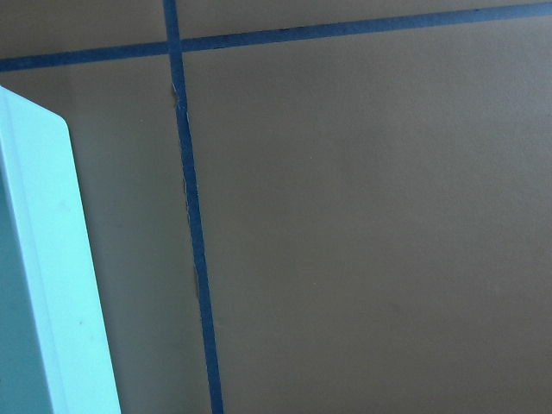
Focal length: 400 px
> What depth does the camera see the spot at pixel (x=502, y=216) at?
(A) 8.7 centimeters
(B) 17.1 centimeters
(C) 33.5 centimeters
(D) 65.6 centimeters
C
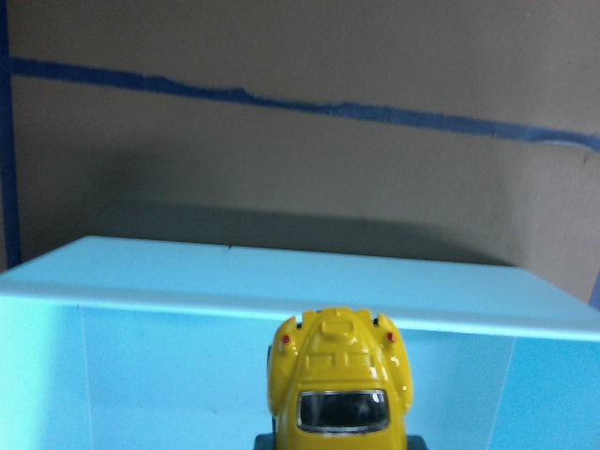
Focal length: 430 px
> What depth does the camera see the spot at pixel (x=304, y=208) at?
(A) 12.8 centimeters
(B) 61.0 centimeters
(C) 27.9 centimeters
C
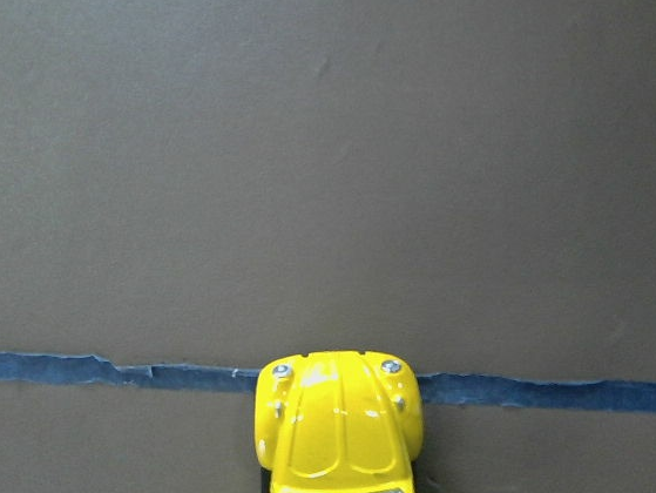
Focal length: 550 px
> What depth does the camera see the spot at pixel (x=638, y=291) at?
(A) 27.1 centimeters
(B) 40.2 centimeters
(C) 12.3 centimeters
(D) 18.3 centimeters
D
